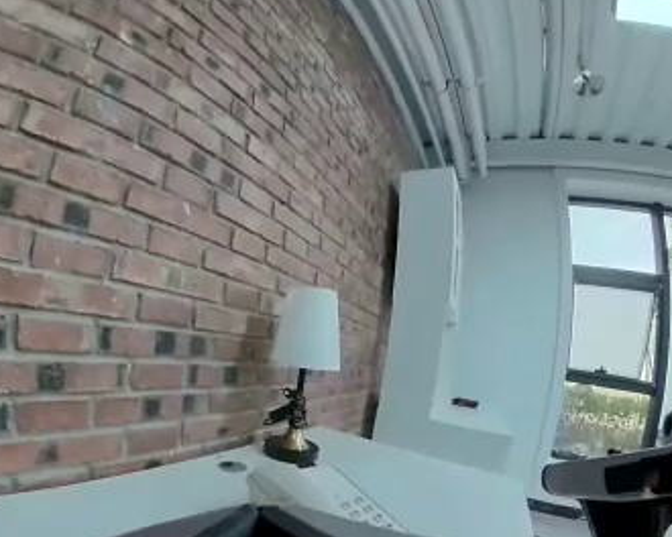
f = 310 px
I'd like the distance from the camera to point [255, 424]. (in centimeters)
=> Depth: 65.7 cm.
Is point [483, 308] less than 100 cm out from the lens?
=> No
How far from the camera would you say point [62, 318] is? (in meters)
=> 0.307 m or so.
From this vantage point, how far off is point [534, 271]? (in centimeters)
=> About 230.7 cm.
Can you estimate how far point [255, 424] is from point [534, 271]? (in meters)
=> Just about 2.394 m.
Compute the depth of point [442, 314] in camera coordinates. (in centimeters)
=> The depth is 133.9 cm.
